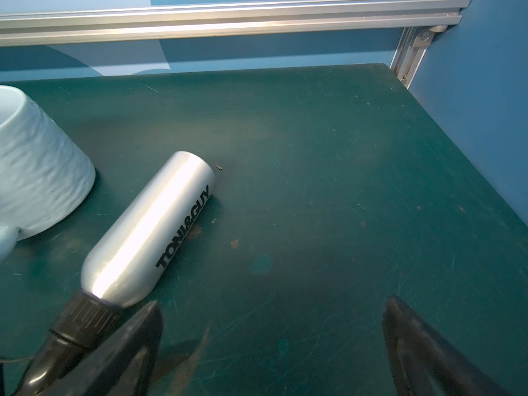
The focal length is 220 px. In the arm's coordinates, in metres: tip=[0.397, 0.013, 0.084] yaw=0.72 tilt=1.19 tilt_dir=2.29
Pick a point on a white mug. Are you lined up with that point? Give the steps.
White mug: pixel (18, 174)
Spot straight below the gripper: (264, 342)
Error right in the picture ≈ -0.184 m
Error up in the picture ≈ 0.092 m
Picture right, in the arm's axes = (cos(yaw), sin(yaw)) = (cos(0.72), sin(0.72)) = (0.752, 0.659)
Picture up, in the arm's axes = (-sin(yaw), cos(yaw)) = (-0.659, 0.752)
Move = error right × picture right + error up × picture up = -0.184 × (0.752, 0.659) + 0.092 × (-0.659, 0.752) = (-0.199, -0.052) m
Target = tip + move = (0.397, 0.013) + (-0.199, -0.052) = (0.198, -0.039) m
Distance to move = √((-0.199)² + (-0.052)²) = 0.206 m
Lined up (within 0.02 m)? 0.206 ≥ 0.02, so no
